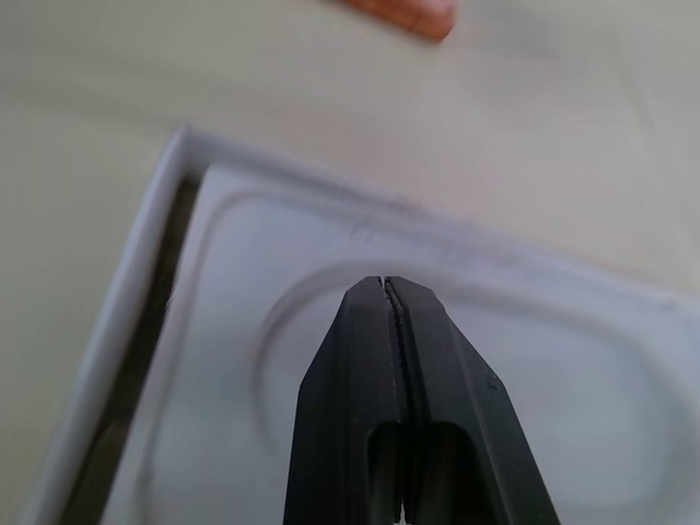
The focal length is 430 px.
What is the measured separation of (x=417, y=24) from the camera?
189mm

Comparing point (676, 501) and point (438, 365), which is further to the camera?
point (676, 501)

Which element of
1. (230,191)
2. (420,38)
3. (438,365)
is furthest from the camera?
(420,38)

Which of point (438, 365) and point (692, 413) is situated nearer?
point (438, 365)

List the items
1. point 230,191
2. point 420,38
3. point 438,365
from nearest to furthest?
point 438,365, point 230,191, point 420,38

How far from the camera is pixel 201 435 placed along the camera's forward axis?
82mm

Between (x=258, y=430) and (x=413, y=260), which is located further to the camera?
(x=413, y=260)

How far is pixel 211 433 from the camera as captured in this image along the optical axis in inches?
3.24

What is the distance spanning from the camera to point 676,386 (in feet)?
0.415

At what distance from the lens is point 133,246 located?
9.0 cm

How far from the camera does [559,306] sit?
127mm

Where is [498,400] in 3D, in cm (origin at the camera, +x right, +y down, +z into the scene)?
(2.3, 2.0, 6.3)

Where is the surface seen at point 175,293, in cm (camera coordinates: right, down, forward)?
(-3.7, 0.7, 9.4)

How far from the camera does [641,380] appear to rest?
127 millimetres

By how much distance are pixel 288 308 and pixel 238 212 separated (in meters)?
0.027

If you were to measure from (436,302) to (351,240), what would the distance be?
0.130 feet

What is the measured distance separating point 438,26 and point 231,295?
0.531 ft

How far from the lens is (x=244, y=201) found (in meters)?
0.109

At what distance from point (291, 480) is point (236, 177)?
0.078 meters

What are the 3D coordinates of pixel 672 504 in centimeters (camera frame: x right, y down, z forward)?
(8.6, 6.4, 11.2)

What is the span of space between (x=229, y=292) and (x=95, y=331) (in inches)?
1.09

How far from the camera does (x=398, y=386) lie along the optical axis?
62mm

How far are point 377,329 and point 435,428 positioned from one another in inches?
0.73
